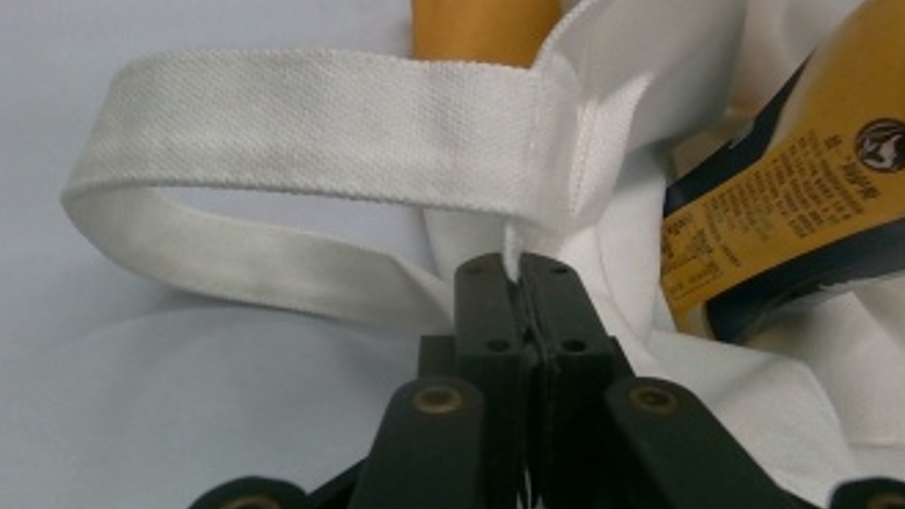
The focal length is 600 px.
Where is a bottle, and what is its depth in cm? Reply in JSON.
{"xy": [873, 185], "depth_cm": 11.9}
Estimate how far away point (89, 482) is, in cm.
14.4
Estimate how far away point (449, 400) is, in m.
0.073
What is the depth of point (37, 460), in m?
0.142
